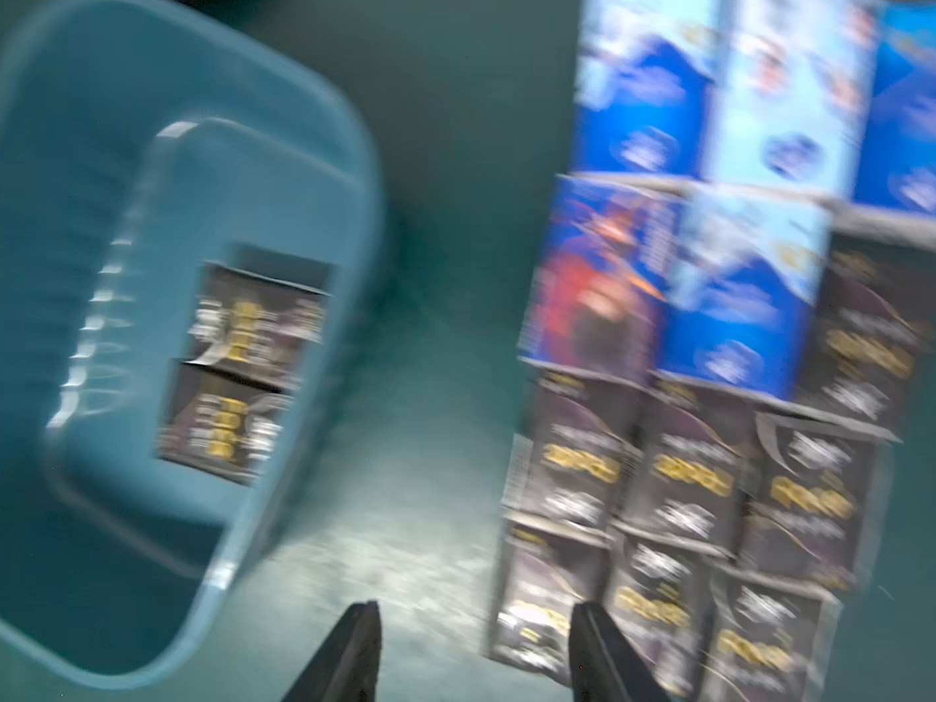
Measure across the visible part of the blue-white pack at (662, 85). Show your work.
Physical size ~ 5.3 cm
Edge pixels: (577, 76), (709, 91)
Size in pixels = sqrt((709 - 577)**2 + (91 - 76)**2) = 133 px
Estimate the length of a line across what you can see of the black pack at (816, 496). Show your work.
Physical size ~ 6.3 cm
Edge pixels: (804, 579), (827, 424)
Size in pixels = sqrt((827 - 804)**2 + (579 - 424)**2) = 157 px
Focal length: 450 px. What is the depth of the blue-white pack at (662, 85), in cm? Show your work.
Distance from the camera = focal length * physical size / size in pixels = 450 * 5.3 / 133 = 17.9 cm
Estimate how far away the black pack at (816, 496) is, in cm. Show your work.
Distance from the camera = focal length * physical size / size in pixels = 450 * 6.3 / 157 = 18.1 cm
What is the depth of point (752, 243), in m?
0.180
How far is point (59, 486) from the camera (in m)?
0.253
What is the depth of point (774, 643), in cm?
19.4
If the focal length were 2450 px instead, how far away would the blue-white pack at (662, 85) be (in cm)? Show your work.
Distance from the camera = focal length * physical size / size in pixels = 2450 * 5.3 / 133 = 97.6 cm
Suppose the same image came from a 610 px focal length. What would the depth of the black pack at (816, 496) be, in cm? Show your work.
Distance from the camera = focal length * physical size / size in pixels = 610 * 6.3 / 157 = 24.5 cm
